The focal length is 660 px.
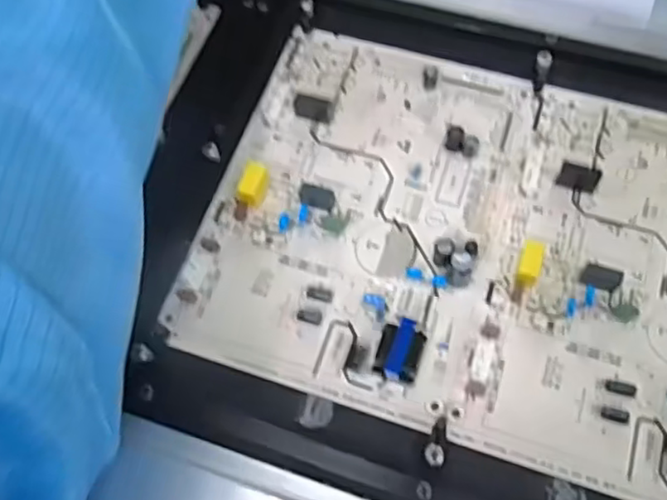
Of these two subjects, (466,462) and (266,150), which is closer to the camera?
(466,462)

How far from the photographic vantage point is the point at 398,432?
0.300m

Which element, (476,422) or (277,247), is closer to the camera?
(476,422)

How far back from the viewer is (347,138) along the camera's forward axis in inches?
14.25

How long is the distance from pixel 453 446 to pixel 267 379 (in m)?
0.091

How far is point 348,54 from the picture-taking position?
0.384 m

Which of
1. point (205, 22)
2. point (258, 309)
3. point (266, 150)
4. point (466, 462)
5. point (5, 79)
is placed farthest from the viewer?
point (205, 22)

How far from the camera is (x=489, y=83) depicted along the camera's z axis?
370 millimetres

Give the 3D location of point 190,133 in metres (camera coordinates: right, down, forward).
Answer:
(-0.078, -0.064, 0.363)

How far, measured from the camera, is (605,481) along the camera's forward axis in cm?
28.5

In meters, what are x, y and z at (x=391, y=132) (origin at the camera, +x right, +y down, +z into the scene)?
(0.032, -0.065, 0.361)

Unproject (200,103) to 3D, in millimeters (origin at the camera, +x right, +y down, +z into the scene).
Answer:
(-75, -84, 375)

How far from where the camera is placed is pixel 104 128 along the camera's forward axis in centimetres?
24.4

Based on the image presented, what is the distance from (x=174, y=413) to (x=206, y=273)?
0.232 feet

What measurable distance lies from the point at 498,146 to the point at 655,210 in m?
0.087

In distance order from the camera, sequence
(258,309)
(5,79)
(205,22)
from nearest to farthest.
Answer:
(5,79) → (258,309) → (205,22)

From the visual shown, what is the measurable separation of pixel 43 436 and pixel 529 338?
0.688 ft

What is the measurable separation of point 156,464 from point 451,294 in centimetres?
15.5

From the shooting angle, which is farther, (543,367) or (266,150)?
(266,150)

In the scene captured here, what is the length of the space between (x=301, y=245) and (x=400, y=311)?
6.2 centimetres

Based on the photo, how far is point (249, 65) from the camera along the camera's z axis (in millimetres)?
385

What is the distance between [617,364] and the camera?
0.996 feet

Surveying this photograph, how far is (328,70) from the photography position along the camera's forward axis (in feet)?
1.250
